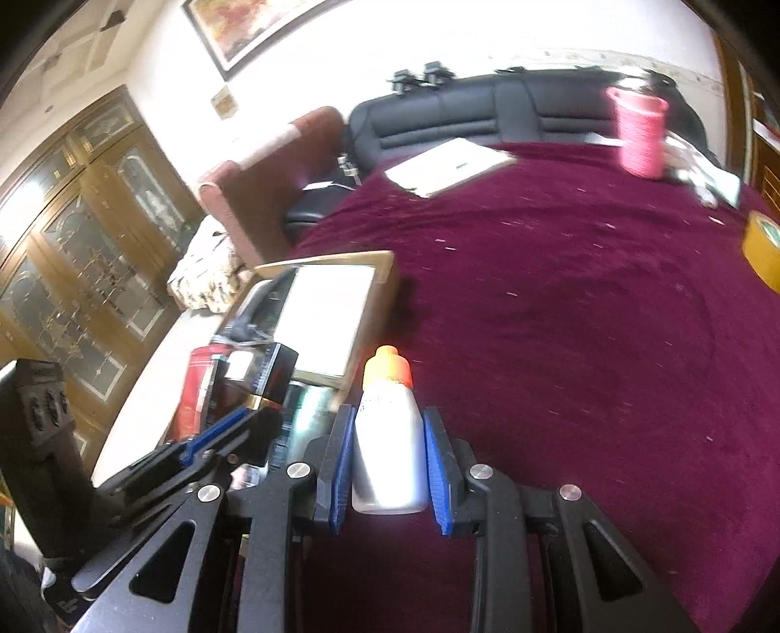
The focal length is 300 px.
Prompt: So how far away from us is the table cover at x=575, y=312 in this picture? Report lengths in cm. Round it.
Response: About 22 centimeters

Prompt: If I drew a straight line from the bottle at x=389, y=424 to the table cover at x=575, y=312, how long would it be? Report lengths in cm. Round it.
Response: About 21 centimeters

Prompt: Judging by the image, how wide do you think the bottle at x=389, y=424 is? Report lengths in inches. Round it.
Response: About 1 inch

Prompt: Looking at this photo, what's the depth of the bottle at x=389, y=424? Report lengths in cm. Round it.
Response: About 10 centimeters

